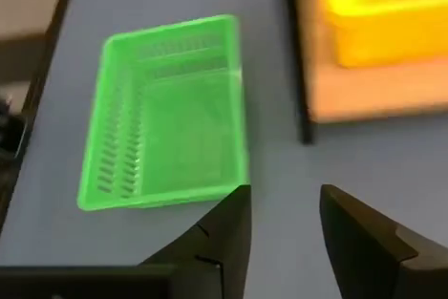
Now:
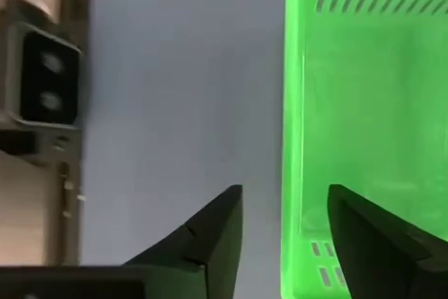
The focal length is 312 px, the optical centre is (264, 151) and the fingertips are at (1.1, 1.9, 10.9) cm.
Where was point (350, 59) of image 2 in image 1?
[167, 102]
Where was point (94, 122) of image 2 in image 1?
[32, 151]
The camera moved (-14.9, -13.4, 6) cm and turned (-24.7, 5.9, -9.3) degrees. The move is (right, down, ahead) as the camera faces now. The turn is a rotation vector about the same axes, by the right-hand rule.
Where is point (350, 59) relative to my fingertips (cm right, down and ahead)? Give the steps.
Same point in image 1: (167, 102)
Lens distortion: small
Corrected for the turn = (167, 102) rotated by (24.7, -5.9, 9.3) degrees = (130, -86)
Disparity in x = 130 - 350 = -220 px
Pixels from centre = 130 - 264 = -134 px
Depth = (focal length × move right - pixels from centre × move ahead) / disparity = (312 × (-14.9) - (-134) × 6) / (-220) = (-4648.8 - (-804)) / (-220) = -3844.8 / (-220) = 17.5 cm
Right of the camera = (x - centre x) × depth / focal length = (350 - 264) × 17.5 / 312 = 4.8 cm
Down from the camera = (y - centre y) × depth / focal length = (59 - 151) × 17.5 / 312 = -5.2 cm
From the fingertips = (right, down, depth) - fingertips = (4.8, -5.2, 17.5) - (1.1, 1.9, 10.9) = (3.7, -7.1, 6.6) cm
Between the fingers? no
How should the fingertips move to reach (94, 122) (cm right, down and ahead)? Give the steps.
Same point in image 1: (32, 151)
Lens distortion: small
Corrected for the turn = (32, 151) rotated by (24.7, -5.9, 9.3) degrees = (-44, -52)
Disparity in y = -52 - 122 = -174 px
Pixels from centre = -52 - 151 = -203 px
Depth = (focal length × move down - pixels from centre × move ahead) / disparity = (312 × (-13.4) - (-203) × 6) / (-174) = (-4180.8 - (-1218)) / (-174) = -2962.8 / (-174) = 17.0 cm
Right of the camera = (x - centre x) × depth / focal length = (94 - 264) × 17.0 / 312 = -9.3 cm
Down from the camera = (y - centre y) × depth / focal length = (122 - 151) × 17.0 / 312 = -1.6 cm
From the fingertips = (right, down, depth) - fingertips = (-9.3, -1.6, 17.0) - (1.1, 1.9, 10.9) = (-10.4, -3.5, 6.1) cm
Between the fingers? no
